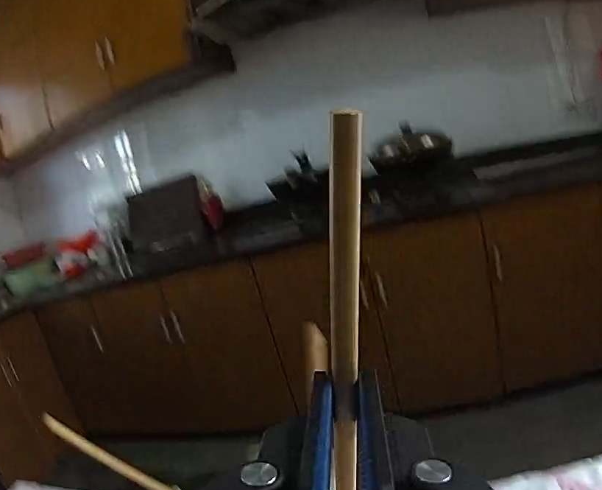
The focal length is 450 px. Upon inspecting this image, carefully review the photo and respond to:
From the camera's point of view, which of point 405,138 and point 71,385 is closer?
point 405,138

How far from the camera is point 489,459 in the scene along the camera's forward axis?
3.955ft

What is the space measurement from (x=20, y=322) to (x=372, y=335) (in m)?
1.55

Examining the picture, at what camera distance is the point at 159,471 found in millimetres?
1622

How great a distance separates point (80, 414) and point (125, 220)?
39.20 inches

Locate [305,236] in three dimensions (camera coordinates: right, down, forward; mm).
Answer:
(15, -29, 1466)

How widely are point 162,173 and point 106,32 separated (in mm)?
764

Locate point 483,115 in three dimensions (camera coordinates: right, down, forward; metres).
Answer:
(0.763, -0.563, 1.773)

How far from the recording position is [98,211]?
2189 millimetres

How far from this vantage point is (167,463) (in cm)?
167.8

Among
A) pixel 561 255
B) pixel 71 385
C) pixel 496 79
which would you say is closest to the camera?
pixel 561 255

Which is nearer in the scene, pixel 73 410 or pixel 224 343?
pixel 224 343

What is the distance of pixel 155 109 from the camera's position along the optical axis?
213.0cm

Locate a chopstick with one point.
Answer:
(346, 263)

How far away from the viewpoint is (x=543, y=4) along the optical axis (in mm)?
1595

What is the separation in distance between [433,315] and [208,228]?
44.82 inches

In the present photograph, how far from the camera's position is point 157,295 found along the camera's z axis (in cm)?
164.6

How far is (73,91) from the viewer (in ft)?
5.86
